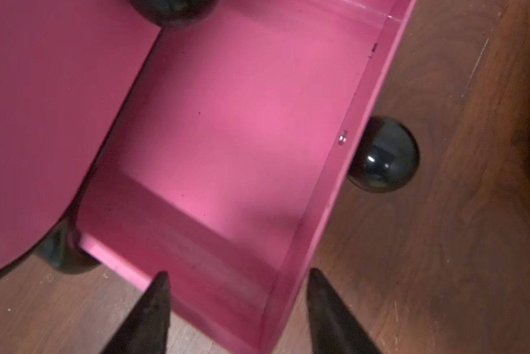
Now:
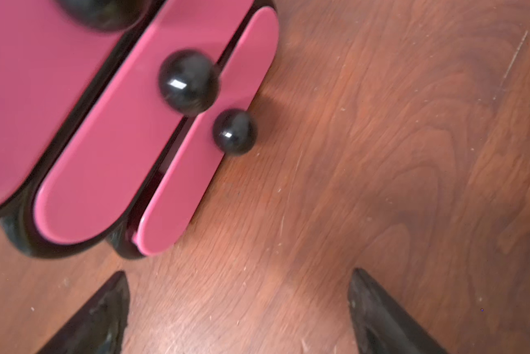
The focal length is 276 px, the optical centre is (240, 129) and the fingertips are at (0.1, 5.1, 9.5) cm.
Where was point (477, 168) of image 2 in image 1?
[448, 156]
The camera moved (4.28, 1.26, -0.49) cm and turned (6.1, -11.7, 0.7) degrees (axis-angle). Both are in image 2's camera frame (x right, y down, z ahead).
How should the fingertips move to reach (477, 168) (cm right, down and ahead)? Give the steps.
In image 1: (448, 156)
Lens distortion: small
Corrected for the turn = (448, 156) rotated by (-6.1, 11.7, -0.7) degrees = (560, 192)
Disparity in x = 560 - 477 = 83 px
Pixels from centre = 560 - 240 = 320 px
Depth = (focal length · move right - pixels from centre · move ahead) / disparity = (276 · 4.28 - 320 · (-0.49)) / 83 = (1181.28 - (-156.8)) / 83 = 1338.08 / 83 = 16.1 cm
Right of the camera ≈ 13.9 cm
Down from the camera ≈ 2.1 cm
Offset = (right, down, depth) - fingertips = (13.9, 2.1, 16.1) - (0.1, 5.1, 9.5) = (13.8, -3.0, 6.6) cm
Would the fingertips close on that exact spot? no
